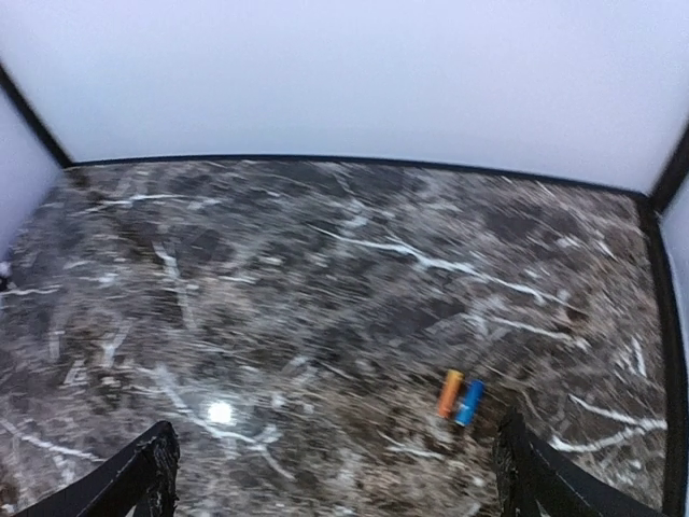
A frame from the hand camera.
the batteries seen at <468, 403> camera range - 28.6 cm
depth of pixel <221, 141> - 57.5 cm
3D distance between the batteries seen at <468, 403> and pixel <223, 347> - 24.7 cm
